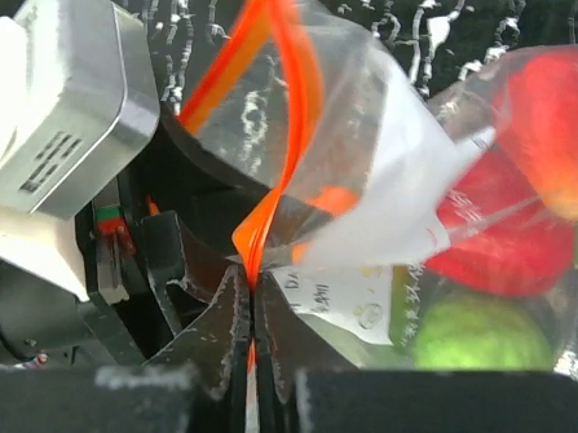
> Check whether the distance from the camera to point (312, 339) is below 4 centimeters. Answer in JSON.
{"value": false}
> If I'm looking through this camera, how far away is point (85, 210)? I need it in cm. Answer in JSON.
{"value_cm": 14.1}
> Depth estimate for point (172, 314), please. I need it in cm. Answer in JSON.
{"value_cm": 15.0}
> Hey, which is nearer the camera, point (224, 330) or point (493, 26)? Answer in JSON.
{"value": "point (224, 330)"}
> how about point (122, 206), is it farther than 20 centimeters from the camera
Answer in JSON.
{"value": false}
